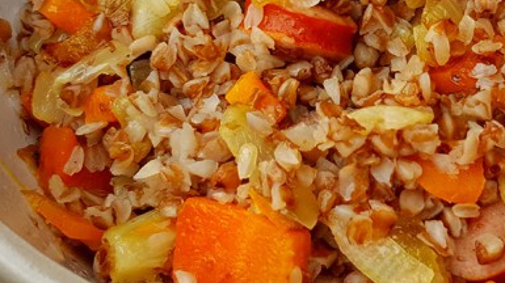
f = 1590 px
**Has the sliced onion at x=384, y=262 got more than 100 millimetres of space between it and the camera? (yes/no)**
Yes

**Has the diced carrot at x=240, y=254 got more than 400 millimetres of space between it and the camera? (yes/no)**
No

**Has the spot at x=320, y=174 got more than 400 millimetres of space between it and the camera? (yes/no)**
No

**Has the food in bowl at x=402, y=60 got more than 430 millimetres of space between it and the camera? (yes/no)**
No

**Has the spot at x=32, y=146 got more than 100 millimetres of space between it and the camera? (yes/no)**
Yes

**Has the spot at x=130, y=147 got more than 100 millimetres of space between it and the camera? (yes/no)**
Yes

